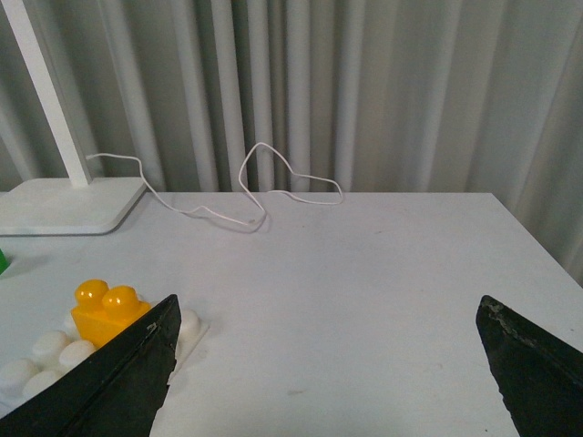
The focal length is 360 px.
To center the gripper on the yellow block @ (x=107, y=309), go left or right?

Left.

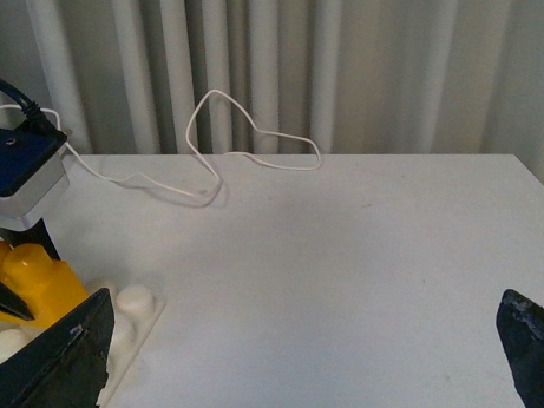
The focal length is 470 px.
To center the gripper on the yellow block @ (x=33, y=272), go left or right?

Left.

